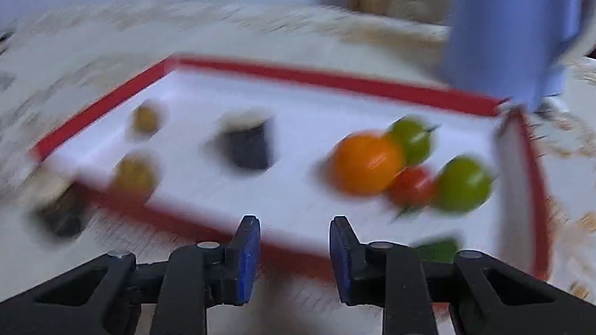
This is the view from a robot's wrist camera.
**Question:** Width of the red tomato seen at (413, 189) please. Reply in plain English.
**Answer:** roughly 2.7 centimetres

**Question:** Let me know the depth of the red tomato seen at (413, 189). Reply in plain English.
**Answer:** Somewhere near 23.3 centimetres.

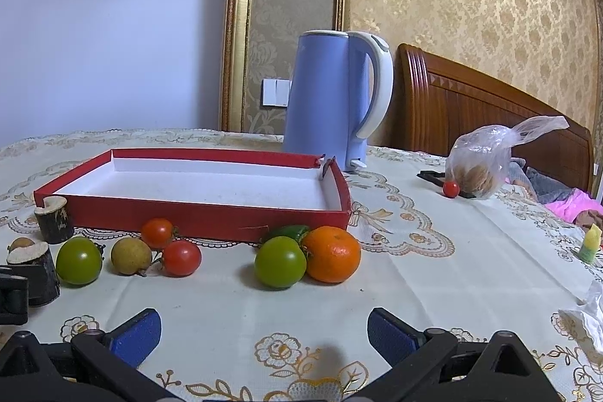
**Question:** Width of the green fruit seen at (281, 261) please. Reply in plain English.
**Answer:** roughly 3.4 centimetres

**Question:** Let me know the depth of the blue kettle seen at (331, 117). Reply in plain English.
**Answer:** Somewhere near 46.4 centimetres.

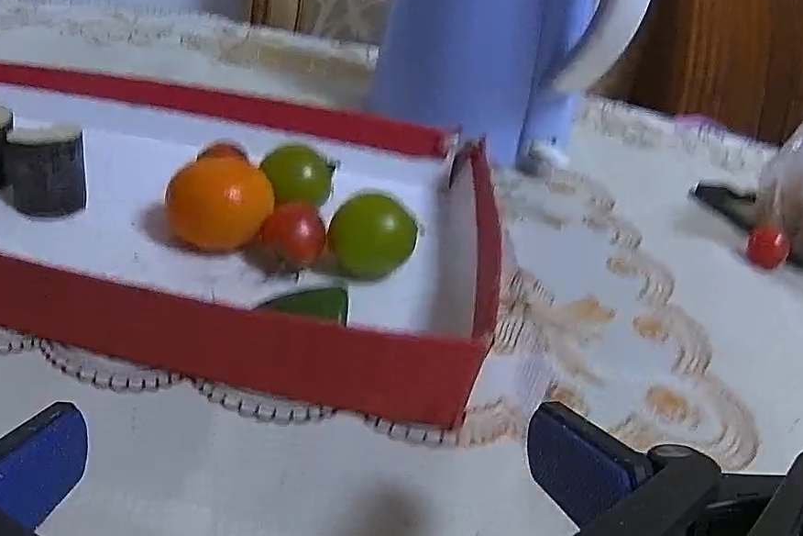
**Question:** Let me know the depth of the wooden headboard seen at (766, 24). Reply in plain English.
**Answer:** Somewhere near 89.5 centimetres.

